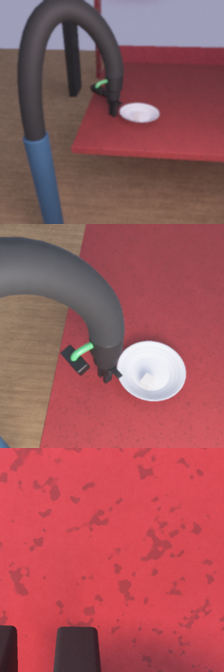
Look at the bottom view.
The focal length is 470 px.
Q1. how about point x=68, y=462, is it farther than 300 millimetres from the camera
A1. No

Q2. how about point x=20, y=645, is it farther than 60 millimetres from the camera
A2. Yes

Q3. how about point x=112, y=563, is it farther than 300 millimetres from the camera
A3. No

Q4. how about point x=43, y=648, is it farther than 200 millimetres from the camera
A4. No

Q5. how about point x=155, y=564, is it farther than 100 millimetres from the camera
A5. Yes

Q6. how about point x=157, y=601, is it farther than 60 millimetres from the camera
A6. Yes

